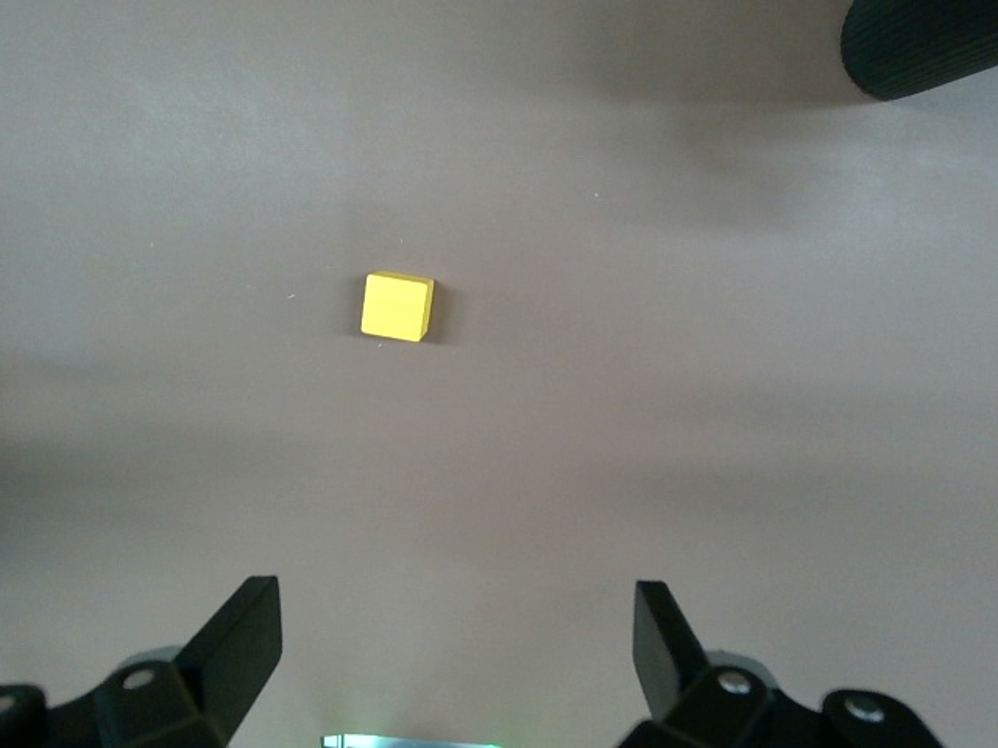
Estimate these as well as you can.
Q: Check the distance from my fingertips to the yellow block located at (396, 299). Measure in millimeters. Format: JSON
A: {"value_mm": 360}
